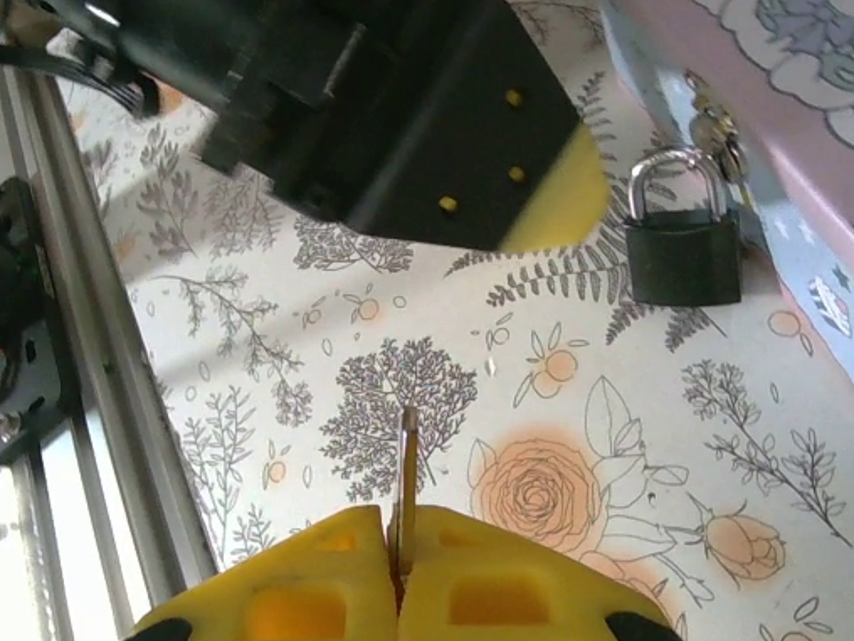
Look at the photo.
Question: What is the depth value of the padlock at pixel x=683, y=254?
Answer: ~19.2 cm.

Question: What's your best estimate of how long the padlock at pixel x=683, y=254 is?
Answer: ~4.7 cm.

